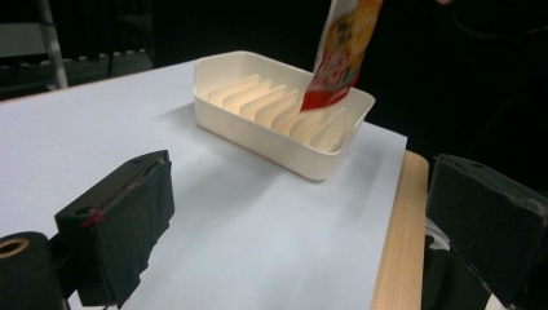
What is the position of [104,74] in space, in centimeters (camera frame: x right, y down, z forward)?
(-128.1, -61.1, 209.8)

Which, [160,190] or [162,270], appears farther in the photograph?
[162,270]

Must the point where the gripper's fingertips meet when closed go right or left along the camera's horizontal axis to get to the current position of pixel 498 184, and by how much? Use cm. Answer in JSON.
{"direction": "right", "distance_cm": 4.0}

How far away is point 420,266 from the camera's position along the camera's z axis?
28.6cm

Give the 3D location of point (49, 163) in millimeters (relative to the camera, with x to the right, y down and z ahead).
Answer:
(-239, 9, 296)

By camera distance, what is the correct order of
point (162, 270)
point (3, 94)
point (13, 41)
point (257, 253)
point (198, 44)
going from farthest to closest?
point (3, 94) → point (13, 41) → point (198, 44) → point (257, 253) → point (162, 270)

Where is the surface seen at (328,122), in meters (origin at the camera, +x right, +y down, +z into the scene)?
(0.070, -0.043, 0.362)

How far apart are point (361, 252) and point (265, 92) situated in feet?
0.918

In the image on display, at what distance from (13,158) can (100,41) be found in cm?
240.2

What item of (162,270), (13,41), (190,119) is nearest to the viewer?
(162,270)

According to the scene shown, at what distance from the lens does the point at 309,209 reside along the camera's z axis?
12.46 inches

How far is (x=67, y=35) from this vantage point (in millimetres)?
2034

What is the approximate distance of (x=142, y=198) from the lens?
69 millimetres

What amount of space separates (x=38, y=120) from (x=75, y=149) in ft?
0.278

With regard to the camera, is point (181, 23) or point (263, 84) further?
point (181, 23)

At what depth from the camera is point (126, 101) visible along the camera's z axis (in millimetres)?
443

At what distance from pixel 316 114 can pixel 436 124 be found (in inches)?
19.39

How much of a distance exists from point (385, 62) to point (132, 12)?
7.526 ft

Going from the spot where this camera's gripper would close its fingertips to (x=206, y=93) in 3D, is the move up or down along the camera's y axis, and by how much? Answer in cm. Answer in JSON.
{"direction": "up", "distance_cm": 10.0}

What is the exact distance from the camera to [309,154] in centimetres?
33.2

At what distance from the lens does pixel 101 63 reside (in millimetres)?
2228

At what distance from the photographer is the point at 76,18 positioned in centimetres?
202.5

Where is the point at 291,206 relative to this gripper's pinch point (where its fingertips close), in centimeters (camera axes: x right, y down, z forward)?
(1.0, 5.0, 20.3)

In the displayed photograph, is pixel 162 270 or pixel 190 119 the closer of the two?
pixel 162 270

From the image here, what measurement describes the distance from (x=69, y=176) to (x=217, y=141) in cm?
17.6

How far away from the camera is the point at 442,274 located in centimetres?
30.8

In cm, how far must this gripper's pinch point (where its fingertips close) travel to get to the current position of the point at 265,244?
17.0
